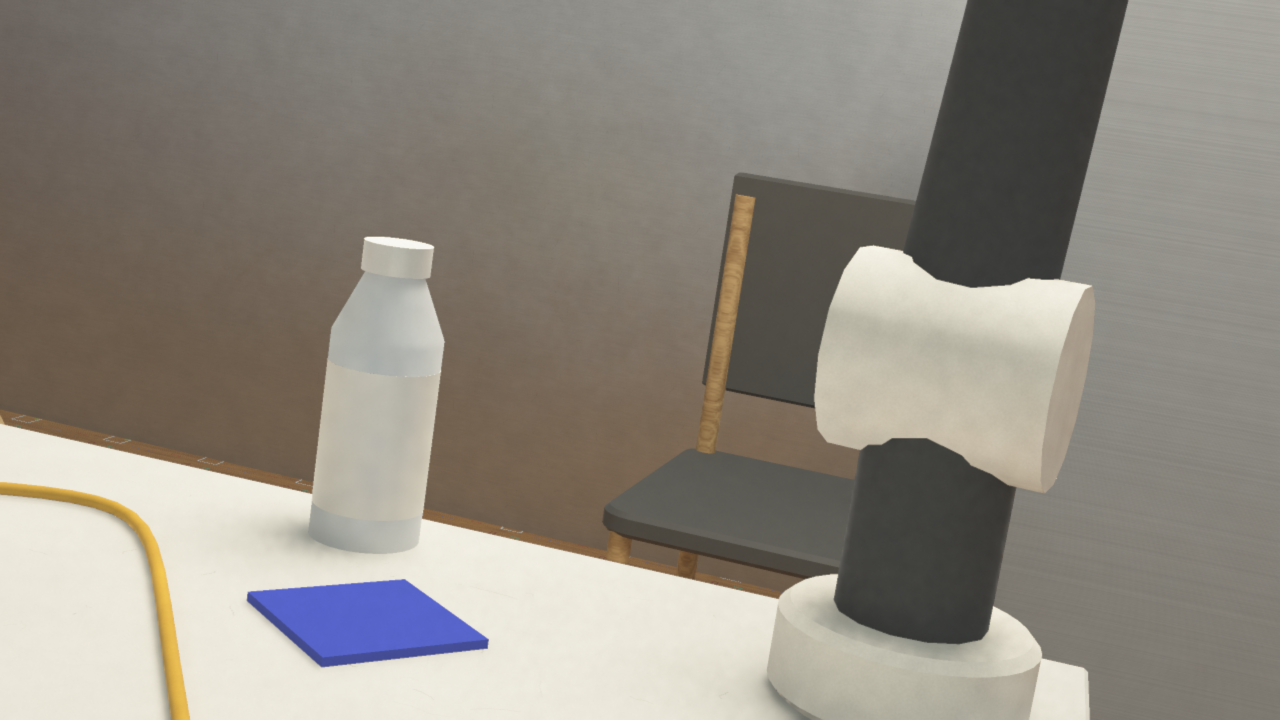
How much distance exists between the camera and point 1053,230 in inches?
22.04

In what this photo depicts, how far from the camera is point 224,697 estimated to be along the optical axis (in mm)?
516

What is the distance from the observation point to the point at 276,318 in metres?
3.391

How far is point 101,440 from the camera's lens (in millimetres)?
3496

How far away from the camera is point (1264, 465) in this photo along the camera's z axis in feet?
6.755

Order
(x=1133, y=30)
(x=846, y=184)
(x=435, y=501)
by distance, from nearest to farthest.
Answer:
(x=1133, y=30) < (x=846, y=184) < (x=435, y=501)

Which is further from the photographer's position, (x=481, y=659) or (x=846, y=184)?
(x=846, y=184)

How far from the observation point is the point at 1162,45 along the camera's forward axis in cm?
202.4

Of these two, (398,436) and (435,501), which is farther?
(435,501)

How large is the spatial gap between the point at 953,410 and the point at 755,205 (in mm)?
1615

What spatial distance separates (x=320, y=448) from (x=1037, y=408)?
0.316m

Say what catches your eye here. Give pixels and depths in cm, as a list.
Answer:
- tile (365, 622): 59.1 cm

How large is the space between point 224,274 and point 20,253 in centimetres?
52.3

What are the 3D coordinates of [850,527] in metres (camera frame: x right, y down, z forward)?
(0.078, 0.062, 0.587)

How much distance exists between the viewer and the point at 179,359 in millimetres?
3474

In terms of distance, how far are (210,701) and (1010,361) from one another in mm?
288

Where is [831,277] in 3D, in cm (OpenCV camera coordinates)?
(25.8, -11.1, 212.4)

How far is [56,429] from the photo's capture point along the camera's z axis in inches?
138.99
